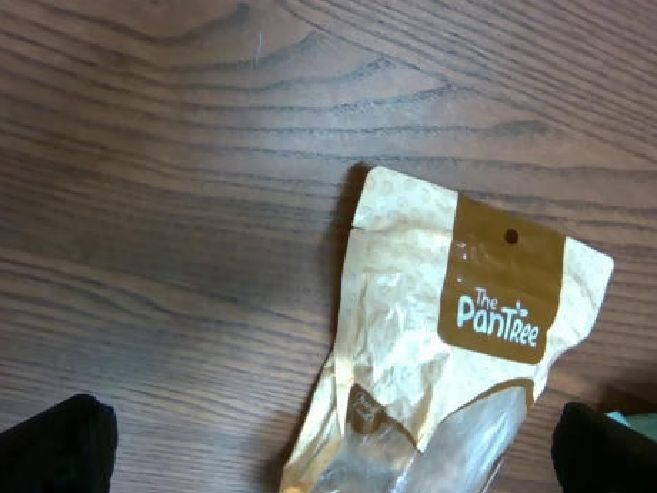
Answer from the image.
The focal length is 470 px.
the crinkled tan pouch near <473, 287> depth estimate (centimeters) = 20.3
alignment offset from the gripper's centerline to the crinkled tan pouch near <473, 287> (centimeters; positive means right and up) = +6.3, -2.9
